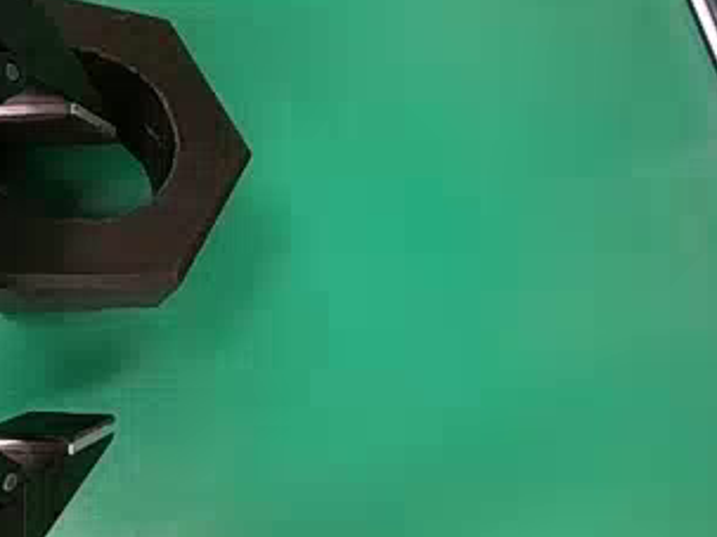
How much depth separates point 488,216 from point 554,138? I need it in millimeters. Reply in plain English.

The extra depth of point 554,138 over point 488,216 is 43mm.

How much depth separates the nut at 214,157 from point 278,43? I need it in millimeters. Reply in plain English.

The extra depth of point 278,43 over the nut at 214,157 is 73mm.

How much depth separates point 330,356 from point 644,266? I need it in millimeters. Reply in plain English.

The extra depth of point 644,266 over point 330,356 is 127mm.

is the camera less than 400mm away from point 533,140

Yes

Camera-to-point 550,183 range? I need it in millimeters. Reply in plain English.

In this image, the depth of point 550,183 is roughly 310mm.

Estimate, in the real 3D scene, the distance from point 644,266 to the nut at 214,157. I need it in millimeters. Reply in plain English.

Taking depth into account, point 644,266 and the nut at 214,157 are 298mm apart.

